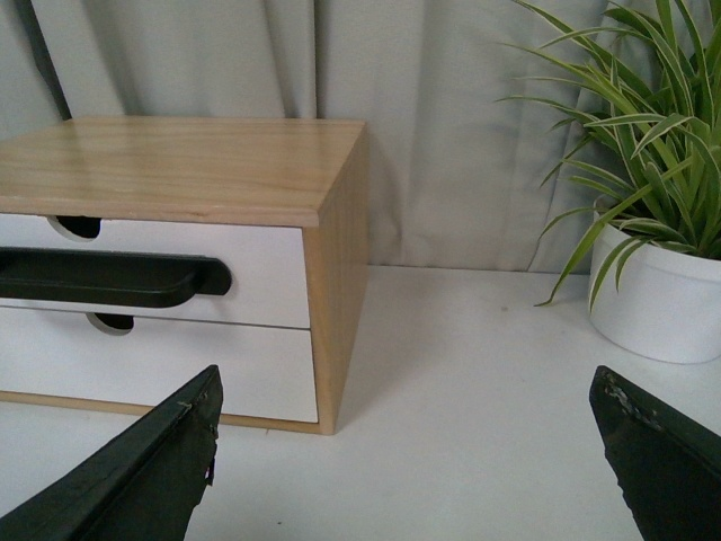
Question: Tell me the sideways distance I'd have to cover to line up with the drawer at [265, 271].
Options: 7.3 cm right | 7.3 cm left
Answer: 7.3 cm left

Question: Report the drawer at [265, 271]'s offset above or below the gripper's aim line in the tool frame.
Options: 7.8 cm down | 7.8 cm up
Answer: 7.8 cm down

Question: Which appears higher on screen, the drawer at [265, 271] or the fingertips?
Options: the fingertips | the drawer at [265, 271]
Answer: the drawer at [265, 271]

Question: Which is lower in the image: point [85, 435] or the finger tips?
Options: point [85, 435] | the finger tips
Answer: point [85, 435]

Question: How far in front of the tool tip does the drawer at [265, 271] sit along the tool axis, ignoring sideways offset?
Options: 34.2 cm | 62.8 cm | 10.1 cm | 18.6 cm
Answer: 18.6 cm

